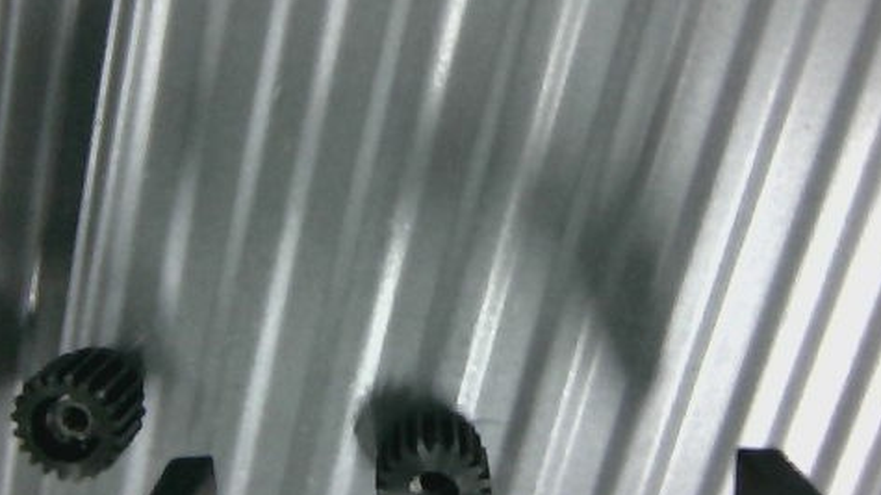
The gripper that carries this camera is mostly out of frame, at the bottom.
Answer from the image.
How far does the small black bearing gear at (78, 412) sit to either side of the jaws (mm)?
72 millimeters to the left
